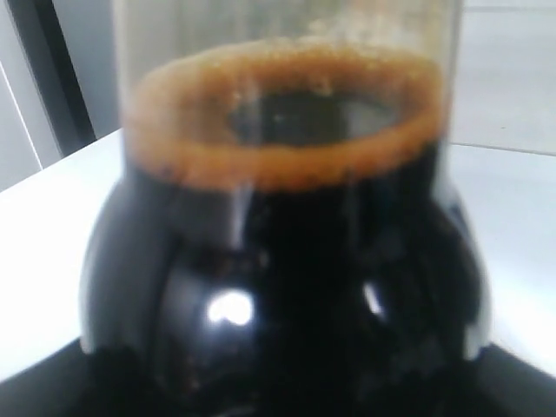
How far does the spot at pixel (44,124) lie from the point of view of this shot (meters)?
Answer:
0.874 meters.
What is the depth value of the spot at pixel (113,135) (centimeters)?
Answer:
61.2 centimeters.
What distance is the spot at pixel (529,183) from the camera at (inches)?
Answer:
17.9 inches.
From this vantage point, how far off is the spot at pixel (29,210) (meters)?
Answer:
0.466 meters.
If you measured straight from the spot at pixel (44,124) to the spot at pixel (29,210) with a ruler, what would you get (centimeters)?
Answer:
48.1 centimeters.
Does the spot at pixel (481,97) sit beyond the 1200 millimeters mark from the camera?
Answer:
No.
